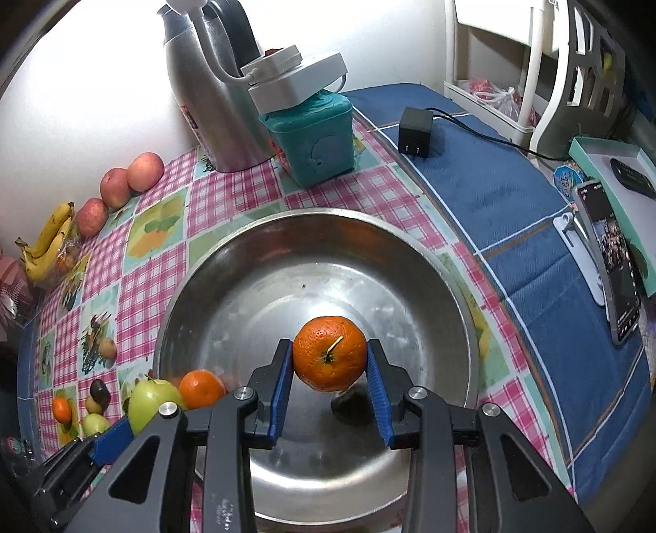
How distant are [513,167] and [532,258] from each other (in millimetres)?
141

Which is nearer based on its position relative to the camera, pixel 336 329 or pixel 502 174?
pixel 336 329

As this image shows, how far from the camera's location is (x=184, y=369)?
0.559ft

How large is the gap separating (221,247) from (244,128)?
0.544 ft

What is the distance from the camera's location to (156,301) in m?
0.22

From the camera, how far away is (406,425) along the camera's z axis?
0.214 feet

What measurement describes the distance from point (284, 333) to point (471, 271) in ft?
0.52

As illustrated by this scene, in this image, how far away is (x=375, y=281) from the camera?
0.19 m

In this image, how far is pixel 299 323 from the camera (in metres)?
0.19

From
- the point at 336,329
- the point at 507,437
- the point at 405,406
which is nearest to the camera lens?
the point at 507,437

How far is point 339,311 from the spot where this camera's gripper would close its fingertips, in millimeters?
59

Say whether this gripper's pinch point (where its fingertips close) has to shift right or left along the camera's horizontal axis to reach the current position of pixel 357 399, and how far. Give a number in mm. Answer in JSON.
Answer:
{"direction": "right", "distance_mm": 19}

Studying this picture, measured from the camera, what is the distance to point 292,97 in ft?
0.54

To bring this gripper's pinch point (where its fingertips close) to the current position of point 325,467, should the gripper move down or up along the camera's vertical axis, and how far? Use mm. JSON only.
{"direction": "down", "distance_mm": 88}

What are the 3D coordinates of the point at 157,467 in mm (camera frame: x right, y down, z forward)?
(-43, 47, 40)

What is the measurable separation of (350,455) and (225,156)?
34.1 centimetres

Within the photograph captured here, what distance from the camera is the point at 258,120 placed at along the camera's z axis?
0.816 ft

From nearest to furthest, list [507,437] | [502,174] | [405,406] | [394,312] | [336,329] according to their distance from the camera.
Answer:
[507,437] < [405,406] < [336,329] < [394,312] < [502,174]

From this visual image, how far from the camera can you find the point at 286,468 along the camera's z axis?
0.14 meters

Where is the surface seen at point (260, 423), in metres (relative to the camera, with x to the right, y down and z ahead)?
(-0.020, 0.043, 0.066)

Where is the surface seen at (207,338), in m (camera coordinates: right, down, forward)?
(-0.100, 0.048, 0.190)

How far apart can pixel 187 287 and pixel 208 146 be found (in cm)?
19.8

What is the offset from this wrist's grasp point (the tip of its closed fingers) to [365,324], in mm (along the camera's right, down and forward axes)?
(26, -6, 49)

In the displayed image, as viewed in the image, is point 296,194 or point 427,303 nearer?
point 427,303

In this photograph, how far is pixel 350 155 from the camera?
239 mm

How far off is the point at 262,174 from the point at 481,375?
0.30m

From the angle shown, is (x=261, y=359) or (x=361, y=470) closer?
(x=361, y=470)
